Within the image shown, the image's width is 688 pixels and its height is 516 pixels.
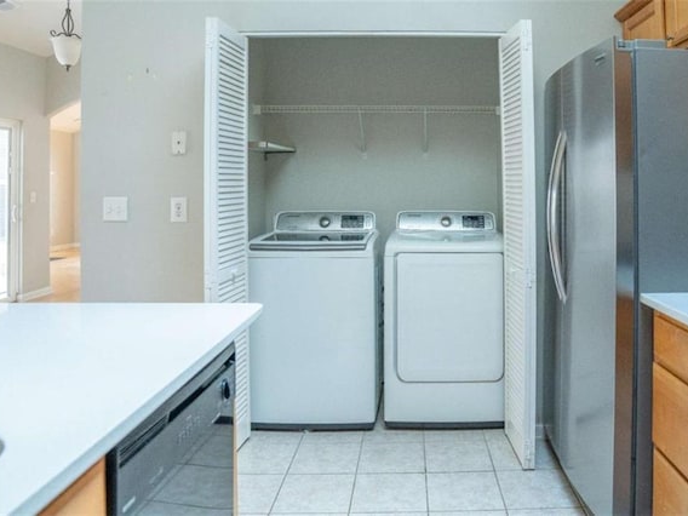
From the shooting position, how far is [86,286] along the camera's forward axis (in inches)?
113

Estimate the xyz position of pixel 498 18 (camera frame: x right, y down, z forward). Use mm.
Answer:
(745, -1153, 2631)

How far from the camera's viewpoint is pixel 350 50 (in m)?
3.62

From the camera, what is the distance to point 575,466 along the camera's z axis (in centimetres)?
211

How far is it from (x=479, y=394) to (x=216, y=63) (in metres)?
2.03

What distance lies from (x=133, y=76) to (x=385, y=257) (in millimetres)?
1557

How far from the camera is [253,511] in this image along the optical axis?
214 centimetres

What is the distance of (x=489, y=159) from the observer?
358 centimetres

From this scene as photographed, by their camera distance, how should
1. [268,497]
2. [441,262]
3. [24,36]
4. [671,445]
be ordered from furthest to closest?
[24,36] > [441,262] > [268,497] > [671,445]

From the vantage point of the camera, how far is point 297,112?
11.7 ft

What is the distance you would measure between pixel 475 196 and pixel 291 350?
1.62 m

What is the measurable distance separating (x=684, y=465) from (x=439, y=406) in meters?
1.43

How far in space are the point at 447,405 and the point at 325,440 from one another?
0.65 m

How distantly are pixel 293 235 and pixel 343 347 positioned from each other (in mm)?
858

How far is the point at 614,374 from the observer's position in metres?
1.79

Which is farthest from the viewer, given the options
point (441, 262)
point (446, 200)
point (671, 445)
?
point (446, 200)

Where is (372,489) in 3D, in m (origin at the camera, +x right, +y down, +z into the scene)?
(0.12, 0.97, 2.29)

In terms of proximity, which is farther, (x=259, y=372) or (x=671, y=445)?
(x=259, y=372)

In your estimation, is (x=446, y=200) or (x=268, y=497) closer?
(x=268, y=497)

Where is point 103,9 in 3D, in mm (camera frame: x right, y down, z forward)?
(-1198, -1242, 2770)

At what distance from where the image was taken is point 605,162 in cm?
180

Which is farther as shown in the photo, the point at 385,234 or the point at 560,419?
the point at 385,234

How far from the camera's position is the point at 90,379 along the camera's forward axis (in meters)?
0.99
